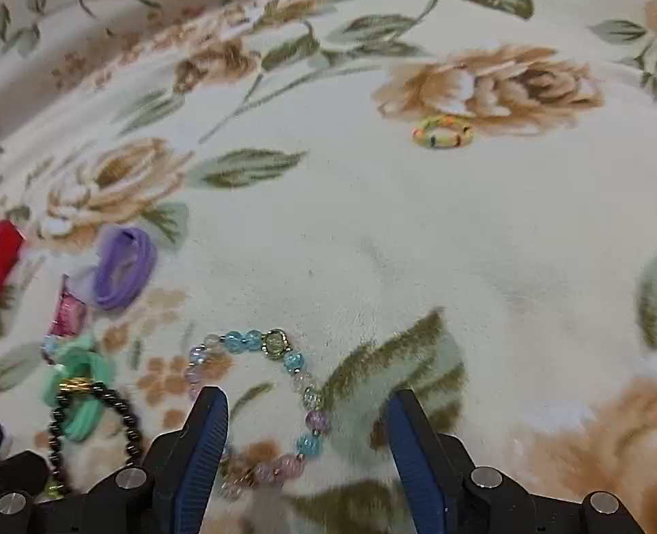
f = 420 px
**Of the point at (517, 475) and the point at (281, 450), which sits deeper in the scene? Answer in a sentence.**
From the camera's viewpoint, the farther of the point at (517, 475) and the point at (281, 450) is the point at (281, 450).

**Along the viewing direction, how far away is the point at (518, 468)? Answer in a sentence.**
From where the picture was taken, the point at (518, 468) is about 11.1 cm away.

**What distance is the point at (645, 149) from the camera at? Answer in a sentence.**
In this image, the depth of the point at (645, 149) is roughly 18.3 cm.

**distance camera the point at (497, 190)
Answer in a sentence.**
From the viewpoint of this photo, the point at (497, 190) is 18.6 cm away.

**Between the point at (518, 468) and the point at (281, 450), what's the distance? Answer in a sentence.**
The real-world distance between the point at (518, 468) and the point at (281, 450) is approximately 8.1 cm.

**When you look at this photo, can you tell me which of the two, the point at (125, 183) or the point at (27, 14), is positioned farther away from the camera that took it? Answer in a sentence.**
From the camera's viewpoint, the farther of the point at (125, 183) and the point at (27, 14) is the point at (27, 14).

